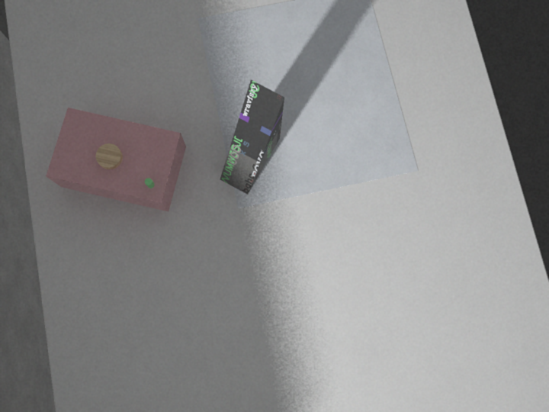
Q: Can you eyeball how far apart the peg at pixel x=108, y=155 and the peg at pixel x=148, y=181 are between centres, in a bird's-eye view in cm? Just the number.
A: 6.3
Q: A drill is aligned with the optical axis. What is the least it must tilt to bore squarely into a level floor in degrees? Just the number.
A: 12
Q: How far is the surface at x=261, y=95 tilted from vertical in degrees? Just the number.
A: 32
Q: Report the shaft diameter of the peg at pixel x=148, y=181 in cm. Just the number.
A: 0.9
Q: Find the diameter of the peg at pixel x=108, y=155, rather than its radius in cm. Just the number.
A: 3.1
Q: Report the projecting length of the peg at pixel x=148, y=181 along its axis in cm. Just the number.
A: 1.7
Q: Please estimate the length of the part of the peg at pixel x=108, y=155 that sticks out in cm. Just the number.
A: 0.9
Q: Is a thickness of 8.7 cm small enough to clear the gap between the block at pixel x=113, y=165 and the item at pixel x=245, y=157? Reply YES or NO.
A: NO
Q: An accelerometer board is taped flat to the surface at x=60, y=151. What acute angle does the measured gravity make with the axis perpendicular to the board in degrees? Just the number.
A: 0
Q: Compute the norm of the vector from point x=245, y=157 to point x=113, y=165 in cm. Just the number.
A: 16.3
